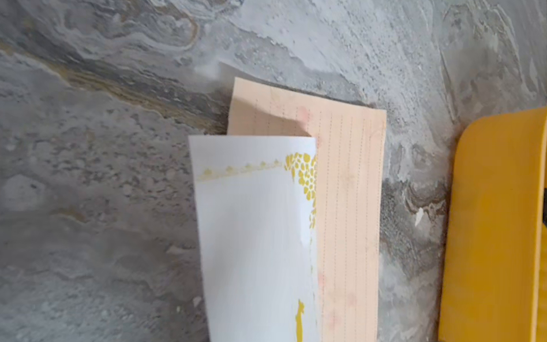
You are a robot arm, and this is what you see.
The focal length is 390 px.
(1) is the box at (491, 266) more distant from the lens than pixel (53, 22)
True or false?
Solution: true
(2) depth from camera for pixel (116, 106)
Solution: 13.7 cm
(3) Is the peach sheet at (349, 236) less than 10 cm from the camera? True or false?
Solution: false
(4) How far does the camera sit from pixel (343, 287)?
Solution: 20.6 cm
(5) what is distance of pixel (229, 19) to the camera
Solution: 16.1 cm
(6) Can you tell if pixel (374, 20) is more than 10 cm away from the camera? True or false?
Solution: true
